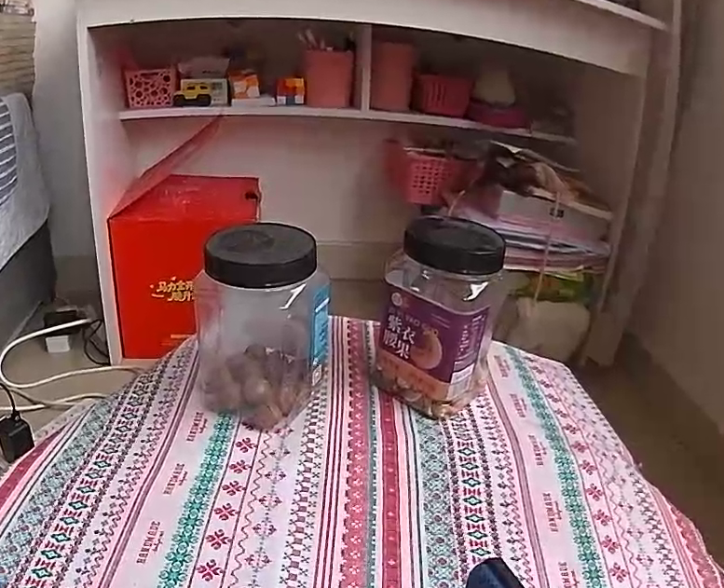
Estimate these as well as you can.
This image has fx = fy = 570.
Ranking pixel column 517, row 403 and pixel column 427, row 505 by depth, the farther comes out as pixel column 517, row 403.
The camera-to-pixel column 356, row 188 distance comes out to 1.379 m.
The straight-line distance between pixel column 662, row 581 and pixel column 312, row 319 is 0.369 m.
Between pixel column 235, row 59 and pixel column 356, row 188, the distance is 0.434 m.
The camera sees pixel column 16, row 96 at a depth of 0.929 m.
